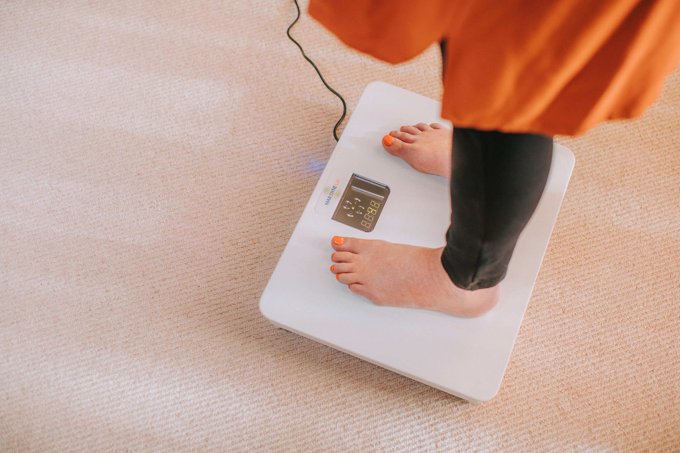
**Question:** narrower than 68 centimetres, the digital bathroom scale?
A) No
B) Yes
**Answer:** B) Yes

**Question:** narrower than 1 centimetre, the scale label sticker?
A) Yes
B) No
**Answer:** B) No

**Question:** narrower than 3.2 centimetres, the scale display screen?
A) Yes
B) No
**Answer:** B) No

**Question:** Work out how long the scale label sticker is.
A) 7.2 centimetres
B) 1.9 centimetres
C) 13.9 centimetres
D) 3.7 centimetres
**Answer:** A) 7.2 centimetres

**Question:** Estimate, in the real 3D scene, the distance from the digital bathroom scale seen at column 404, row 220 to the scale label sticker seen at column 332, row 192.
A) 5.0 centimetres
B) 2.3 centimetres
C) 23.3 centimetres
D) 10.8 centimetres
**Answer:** D) 10.8 centimetres

